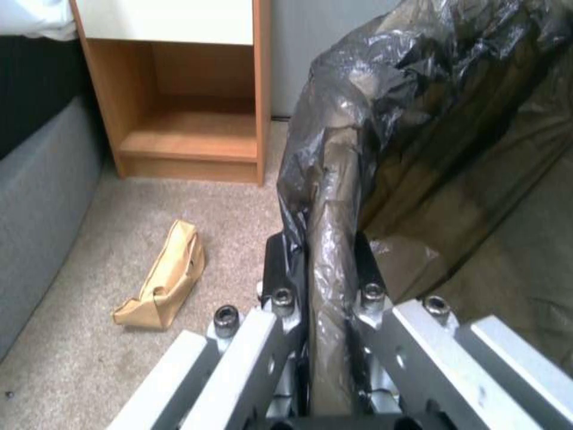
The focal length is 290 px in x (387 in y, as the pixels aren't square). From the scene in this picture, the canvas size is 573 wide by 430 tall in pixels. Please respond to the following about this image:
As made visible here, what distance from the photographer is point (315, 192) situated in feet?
0.400

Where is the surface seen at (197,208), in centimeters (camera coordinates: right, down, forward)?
(-21.9, -2.1, 72.2)

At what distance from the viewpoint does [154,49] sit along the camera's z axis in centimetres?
91.2

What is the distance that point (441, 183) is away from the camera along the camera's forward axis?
199mm

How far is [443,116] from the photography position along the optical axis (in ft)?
0.523

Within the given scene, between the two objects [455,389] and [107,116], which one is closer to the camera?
[455,389]

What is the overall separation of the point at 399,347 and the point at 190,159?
753 mm

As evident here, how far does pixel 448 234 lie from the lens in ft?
0.693

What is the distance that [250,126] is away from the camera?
2.824ft

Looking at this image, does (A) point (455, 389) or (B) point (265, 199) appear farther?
(B) point (265, 199)

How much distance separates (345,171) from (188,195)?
0.692 m

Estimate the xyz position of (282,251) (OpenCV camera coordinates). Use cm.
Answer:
(-0.2, 1.0, 12.5)

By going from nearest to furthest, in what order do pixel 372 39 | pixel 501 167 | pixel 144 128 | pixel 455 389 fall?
pixel 455 389 → pixel 372 39 → pixel 501 167 → pixel 144 128

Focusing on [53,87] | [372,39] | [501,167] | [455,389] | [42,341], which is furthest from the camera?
[53,87]

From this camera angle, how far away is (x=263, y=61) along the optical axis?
27.11 inches

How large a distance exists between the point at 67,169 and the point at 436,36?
0.699 m

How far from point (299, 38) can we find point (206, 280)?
0.623 metres

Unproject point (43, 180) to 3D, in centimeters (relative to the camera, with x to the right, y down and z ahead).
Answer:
(-44.6, -5.5, 54.0)

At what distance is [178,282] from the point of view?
20.54 inches

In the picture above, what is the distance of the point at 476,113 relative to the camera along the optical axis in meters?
0.170

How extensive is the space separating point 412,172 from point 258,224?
528mm

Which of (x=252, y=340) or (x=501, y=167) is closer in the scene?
(x=252, y=340)

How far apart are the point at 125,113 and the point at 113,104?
48 millimetres
